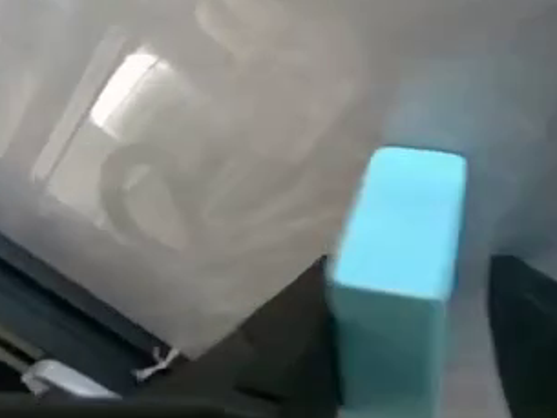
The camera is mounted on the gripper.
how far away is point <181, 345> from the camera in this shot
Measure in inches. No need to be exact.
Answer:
~6 in
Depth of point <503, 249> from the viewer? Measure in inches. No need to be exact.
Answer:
~4 in
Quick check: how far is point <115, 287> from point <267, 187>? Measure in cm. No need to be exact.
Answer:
~6 cm
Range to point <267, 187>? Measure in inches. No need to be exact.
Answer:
~4 in
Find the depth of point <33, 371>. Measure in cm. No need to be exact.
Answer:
~15 cm
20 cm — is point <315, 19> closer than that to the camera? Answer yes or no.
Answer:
Yes
